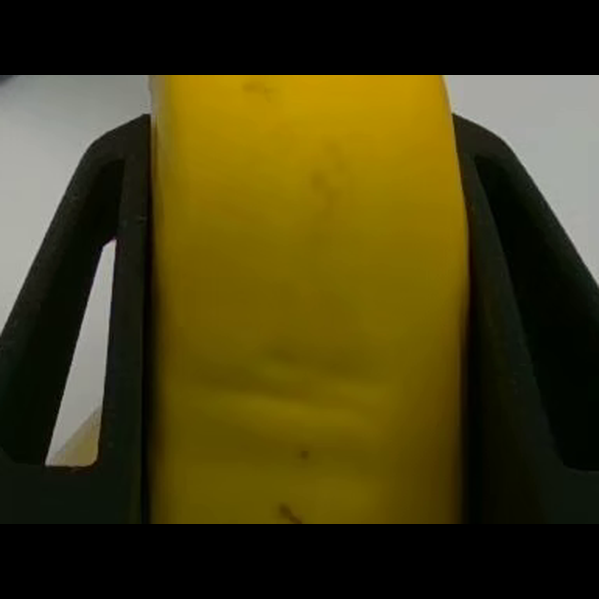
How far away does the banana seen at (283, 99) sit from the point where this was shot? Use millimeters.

That's 79 mm.

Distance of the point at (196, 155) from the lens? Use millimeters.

Somewhere near 81 mm.

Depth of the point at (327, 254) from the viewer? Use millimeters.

It's 81 mm away.

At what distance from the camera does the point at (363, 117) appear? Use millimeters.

The camera is 79 mm from the point at (363, 117).

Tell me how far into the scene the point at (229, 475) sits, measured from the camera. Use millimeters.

The point at (229, 475) sits about 85 mm away.

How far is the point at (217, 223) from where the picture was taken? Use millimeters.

Roughly 81 mm from the viewpoint.

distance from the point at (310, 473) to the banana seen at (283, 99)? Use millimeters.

That's roughly 30 mm.

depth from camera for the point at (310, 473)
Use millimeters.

That's 85 mm.

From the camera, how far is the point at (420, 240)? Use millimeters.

It's 83 mm away.

